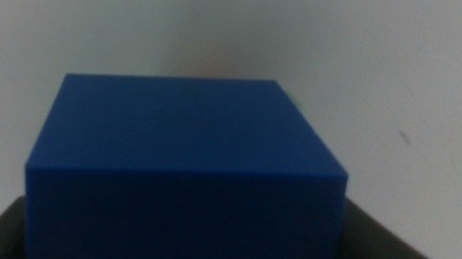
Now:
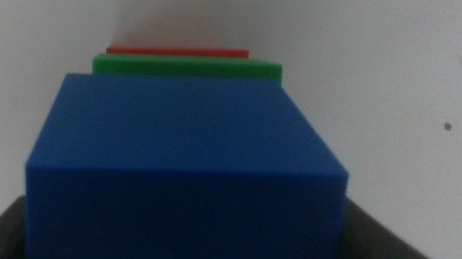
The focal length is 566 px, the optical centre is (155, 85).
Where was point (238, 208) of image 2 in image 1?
moved
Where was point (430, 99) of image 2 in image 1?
[394, 118]
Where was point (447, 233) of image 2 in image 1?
[421, 220]
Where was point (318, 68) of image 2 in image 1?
[310, 102]
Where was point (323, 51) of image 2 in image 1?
[312, 90]
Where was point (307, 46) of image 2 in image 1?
[300, 87]
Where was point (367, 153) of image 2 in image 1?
[354, 163]
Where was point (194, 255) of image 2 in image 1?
moved
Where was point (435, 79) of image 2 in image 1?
[396, 103]
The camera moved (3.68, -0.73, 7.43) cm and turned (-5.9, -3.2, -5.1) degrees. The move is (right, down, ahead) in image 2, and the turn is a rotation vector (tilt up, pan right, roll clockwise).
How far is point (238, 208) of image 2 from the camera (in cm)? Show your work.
Match in image 1: it moved, so can't triangulate
Depth ≈ 10.6 cm
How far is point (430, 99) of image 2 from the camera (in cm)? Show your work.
Match in image 1: (394, 118)
Lens distortion: small
With the camera's turn undone = (394, 118) rotated by (5.9, 3.2, 5.1) degrees = (430, 83)
Parallax in y = 83 - 99 = -16 px
Pixels from centre = 83 - 85 = -2 px
Depth = (focal length * move down - pixels from centre * move ahead) / parallax = (566 * (-0.73) - (-2) * 7.43) / (-16) = (-413.18 - (-14.86)) / (-16) = -398.32 / (-16) = 24.9 cm
